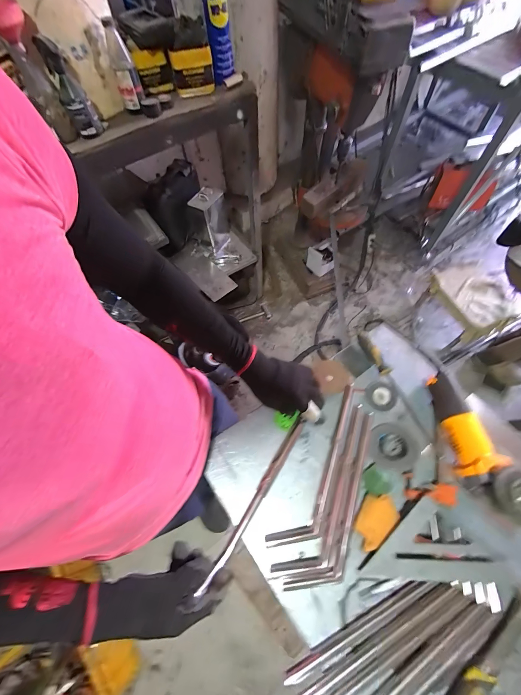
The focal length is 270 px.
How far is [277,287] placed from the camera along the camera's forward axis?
1.950 metres

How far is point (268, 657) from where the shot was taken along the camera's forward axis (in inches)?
36.85

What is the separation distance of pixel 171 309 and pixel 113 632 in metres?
0.442

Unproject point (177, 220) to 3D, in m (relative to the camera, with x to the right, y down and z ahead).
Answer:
(-0.403, -0.605, 1.416)

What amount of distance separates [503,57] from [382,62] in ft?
3.835

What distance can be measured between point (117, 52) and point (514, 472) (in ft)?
4.244

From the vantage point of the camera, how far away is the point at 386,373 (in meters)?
0.590

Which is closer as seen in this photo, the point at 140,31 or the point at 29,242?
the point at 29,242

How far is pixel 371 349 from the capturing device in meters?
0.616

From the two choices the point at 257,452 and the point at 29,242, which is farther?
the point at 257,452

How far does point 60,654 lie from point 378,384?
158.0 centimetres

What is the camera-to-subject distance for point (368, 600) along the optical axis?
0.404 meters

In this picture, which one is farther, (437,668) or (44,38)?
(44,38)

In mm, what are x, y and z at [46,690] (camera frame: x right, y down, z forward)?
(-786, 1274, 874)

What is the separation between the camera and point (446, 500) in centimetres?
44.2

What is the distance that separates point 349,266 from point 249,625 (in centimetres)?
206.3

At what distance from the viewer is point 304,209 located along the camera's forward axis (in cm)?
142.5

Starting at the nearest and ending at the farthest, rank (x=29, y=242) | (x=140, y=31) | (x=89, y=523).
(x=29, y=242)
(x=89, y=523)
(x=140, y=31)

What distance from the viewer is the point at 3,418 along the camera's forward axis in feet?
0.556

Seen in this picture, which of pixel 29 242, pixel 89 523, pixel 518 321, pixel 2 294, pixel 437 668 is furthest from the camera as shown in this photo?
pixel 518 321

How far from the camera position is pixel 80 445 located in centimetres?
21.9

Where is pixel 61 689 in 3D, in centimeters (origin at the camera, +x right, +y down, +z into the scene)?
(-73.4, 127.3, 87.5)

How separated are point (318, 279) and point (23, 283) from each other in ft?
5.775
